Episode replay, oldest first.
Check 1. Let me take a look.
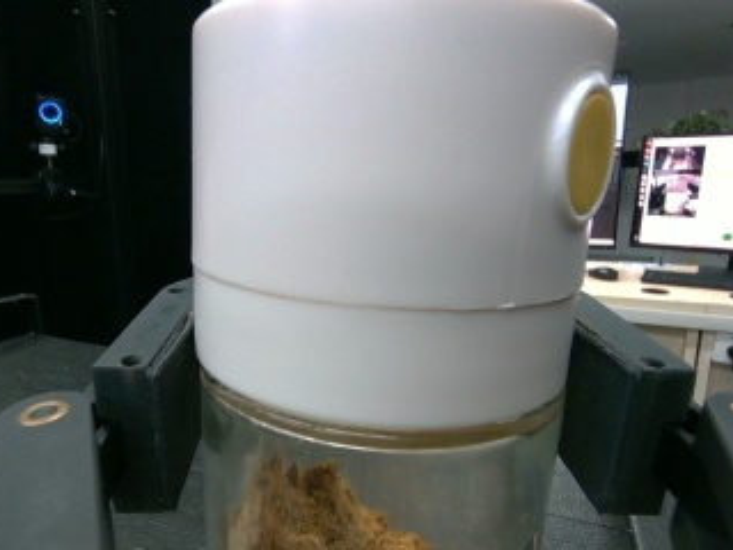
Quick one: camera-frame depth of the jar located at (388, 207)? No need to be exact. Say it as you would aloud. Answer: Five centimetres.
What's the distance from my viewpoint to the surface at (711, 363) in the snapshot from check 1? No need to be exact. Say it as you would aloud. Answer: One hundred twenty centimetres.
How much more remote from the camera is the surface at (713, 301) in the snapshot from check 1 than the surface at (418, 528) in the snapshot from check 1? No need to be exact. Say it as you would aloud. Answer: One hundred sixteen centimetres.
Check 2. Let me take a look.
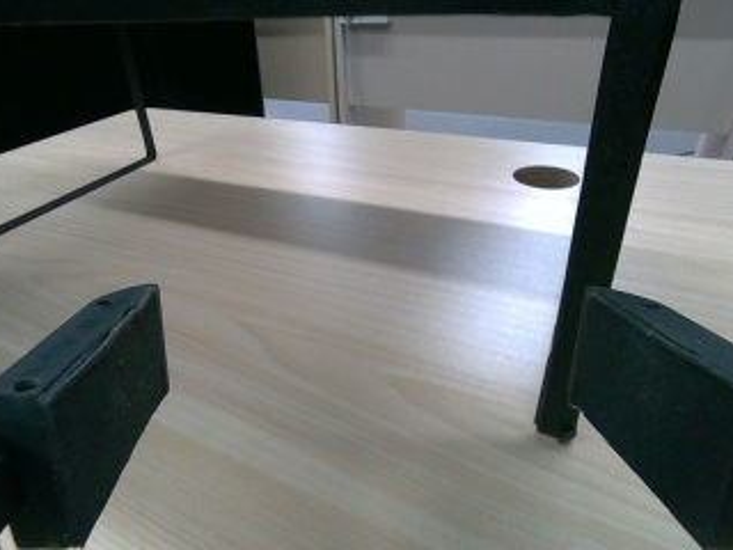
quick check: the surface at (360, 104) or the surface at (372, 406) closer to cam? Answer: The surface at (372, 406).
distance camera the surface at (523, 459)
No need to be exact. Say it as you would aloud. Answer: Twenty-two centimetres.
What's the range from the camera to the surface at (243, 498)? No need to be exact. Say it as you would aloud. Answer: Twenty centimetres.
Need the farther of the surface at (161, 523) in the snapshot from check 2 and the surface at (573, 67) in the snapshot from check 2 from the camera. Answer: The surface at (573, 67) in the snapshot from check 2.
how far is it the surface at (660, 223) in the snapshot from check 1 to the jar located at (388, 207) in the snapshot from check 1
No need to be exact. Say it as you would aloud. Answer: One hundred seventy-three centimetres.
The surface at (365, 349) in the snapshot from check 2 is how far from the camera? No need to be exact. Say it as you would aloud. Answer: Twenty-eight centimetres.
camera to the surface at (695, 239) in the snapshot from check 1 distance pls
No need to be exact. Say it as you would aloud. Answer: One hundred fifty-one centimetres.
